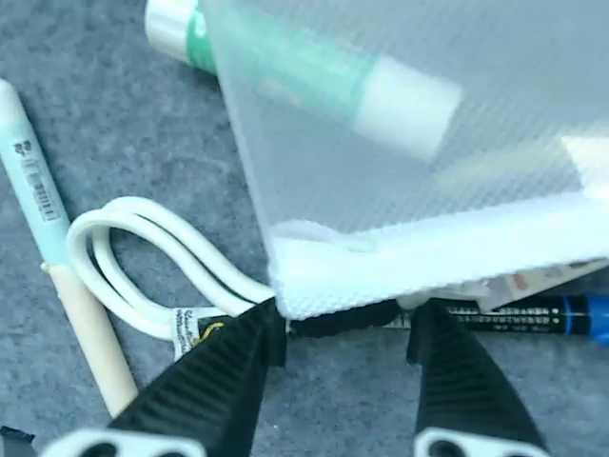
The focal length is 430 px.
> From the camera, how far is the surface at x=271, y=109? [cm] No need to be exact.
12 cm.
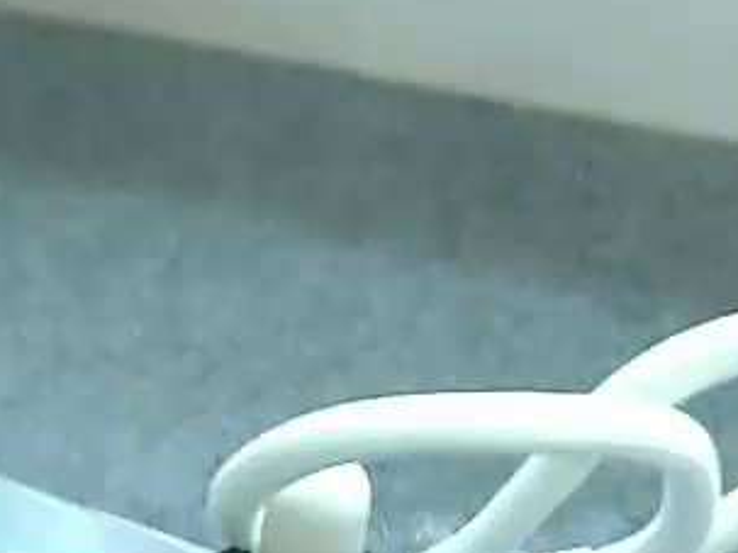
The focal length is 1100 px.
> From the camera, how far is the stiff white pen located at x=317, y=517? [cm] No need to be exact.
13 cm.
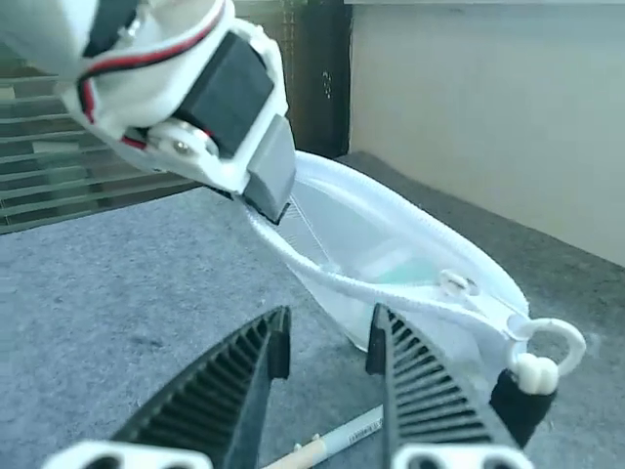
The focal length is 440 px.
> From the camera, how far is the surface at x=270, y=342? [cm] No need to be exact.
12 cm.
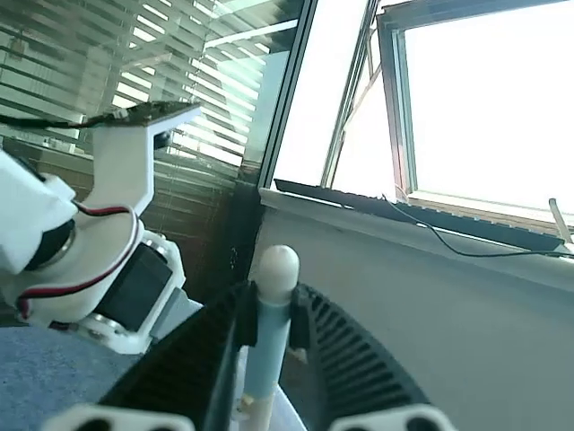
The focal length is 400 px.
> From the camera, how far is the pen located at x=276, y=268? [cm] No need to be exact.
13 cm.
